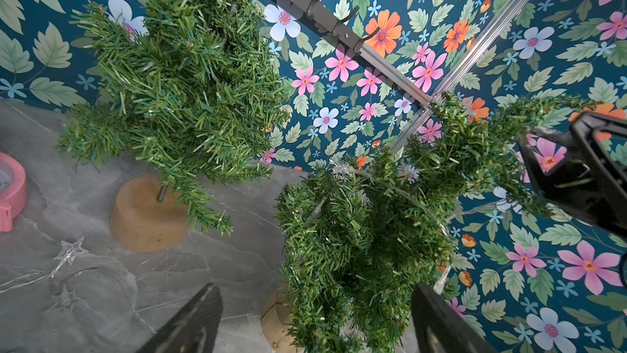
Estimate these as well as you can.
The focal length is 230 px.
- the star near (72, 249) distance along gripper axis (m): 0.16
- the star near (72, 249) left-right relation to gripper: left
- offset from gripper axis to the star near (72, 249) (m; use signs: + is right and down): [-0.32, 0.14]
